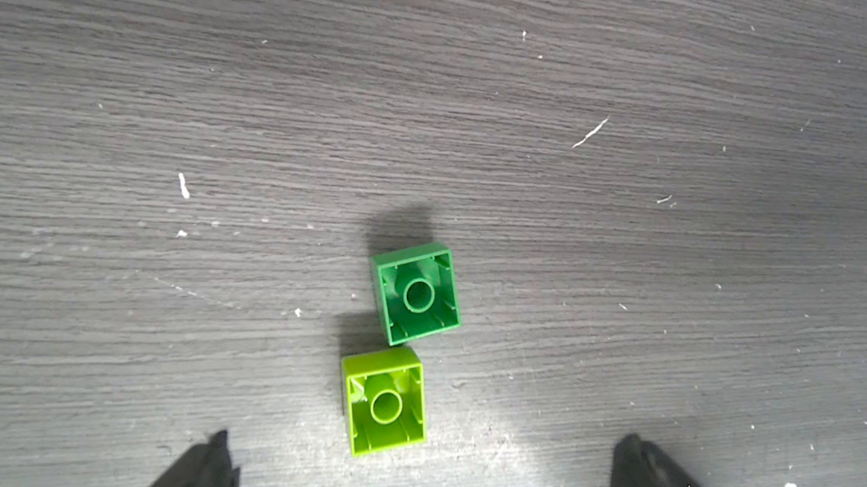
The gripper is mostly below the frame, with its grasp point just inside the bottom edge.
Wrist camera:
**fingertips—the loose lime brick at (385, 402) distance? Reply in plain English.**
About 11.9 cm from the loose lime brick at (385, 402).

**Am I, at my fingertips, closer than 29 cm to the green brick at (417, 292)?**
Yes.

